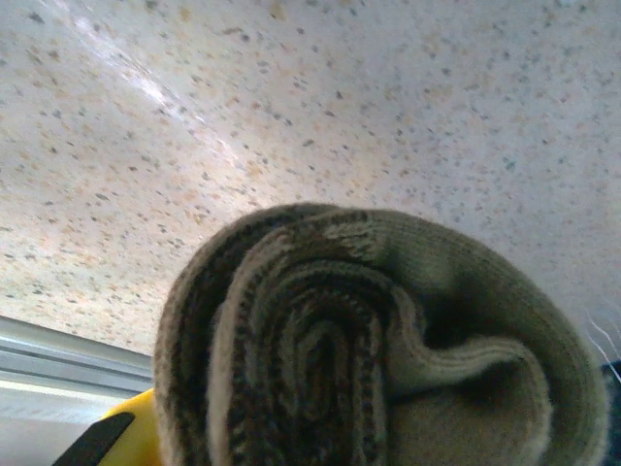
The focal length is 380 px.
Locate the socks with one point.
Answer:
(369, 349)

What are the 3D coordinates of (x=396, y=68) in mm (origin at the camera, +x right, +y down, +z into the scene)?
(28, -54, 125)

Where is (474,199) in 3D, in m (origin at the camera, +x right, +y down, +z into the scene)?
(0.082, -0.017, 0.189)

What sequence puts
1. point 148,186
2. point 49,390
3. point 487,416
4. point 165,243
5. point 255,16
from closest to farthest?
point 487,416 < point 255,16 < point 148,186 < point 165,243 < point 49,390

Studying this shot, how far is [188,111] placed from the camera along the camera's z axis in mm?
124

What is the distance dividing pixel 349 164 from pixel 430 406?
108mm

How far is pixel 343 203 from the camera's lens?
0.175 m

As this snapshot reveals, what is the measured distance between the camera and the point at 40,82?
0.355ft

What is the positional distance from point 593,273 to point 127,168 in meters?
0.326

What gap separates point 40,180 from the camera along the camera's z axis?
13.5cm

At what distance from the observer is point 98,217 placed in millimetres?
154

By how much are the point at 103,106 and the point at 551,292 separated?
0.334m

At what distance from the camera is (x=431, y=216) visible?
7.62 inches

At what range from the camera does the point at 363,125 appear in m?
0.141

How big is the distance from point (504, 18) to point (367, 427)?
12.5cm

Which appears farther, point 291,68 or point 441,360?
point 291,68

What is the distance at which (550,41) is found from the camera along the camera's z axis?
12.6cm

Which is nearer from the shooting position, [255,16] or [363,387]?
[363,387]
